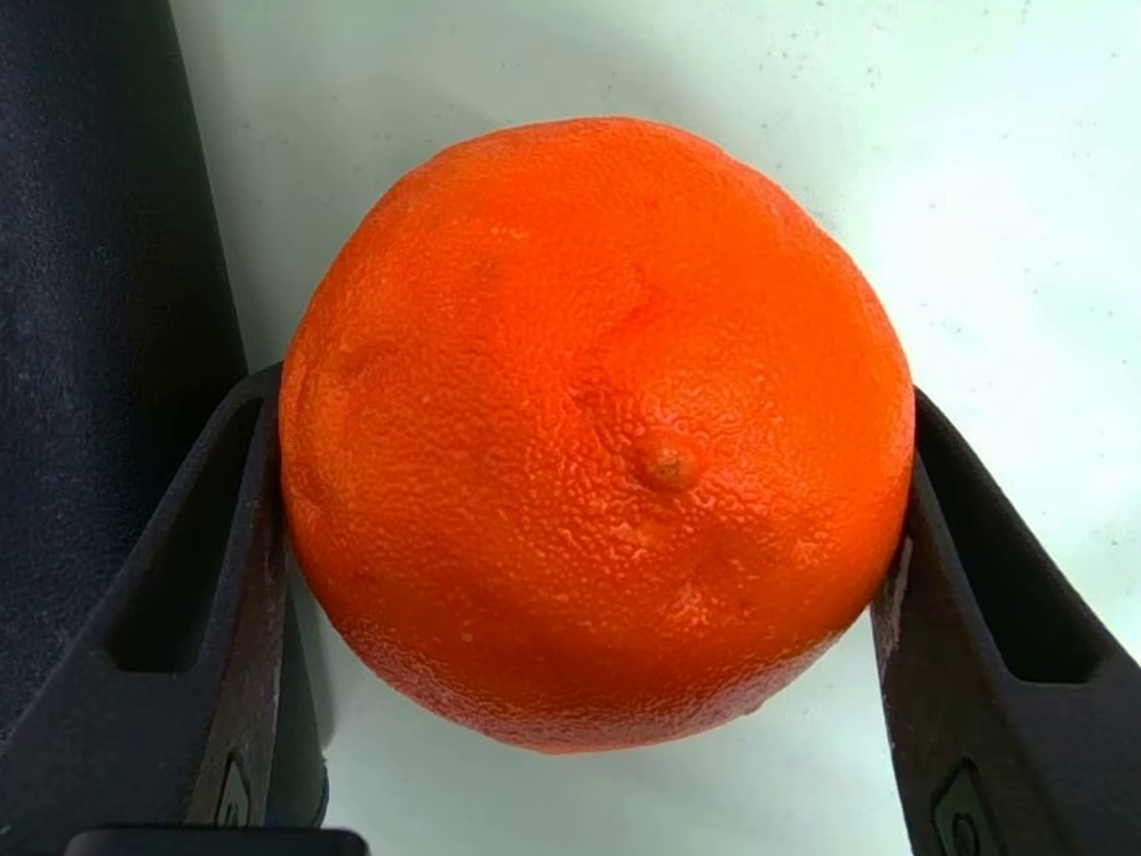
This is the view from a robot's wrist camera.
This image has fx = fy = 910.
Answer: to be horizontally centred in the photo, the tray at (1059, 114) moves left.
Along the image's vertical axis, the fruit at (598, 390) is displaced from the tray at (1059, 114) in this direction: down.
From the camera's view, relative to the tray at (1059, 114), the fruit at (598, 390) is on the left.
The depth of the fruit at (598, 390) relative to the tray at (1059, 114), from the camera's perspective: closer.
